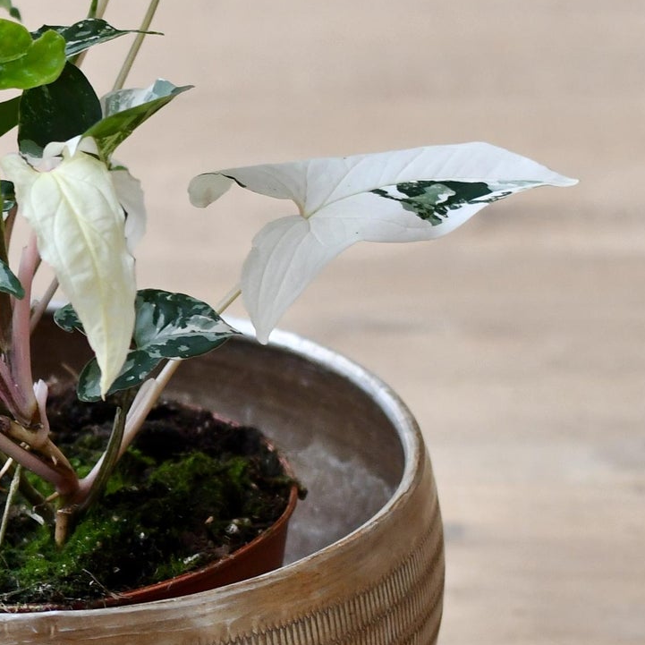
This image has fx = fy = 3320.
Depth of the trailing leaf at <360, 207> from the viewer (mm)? around 737 millimeters
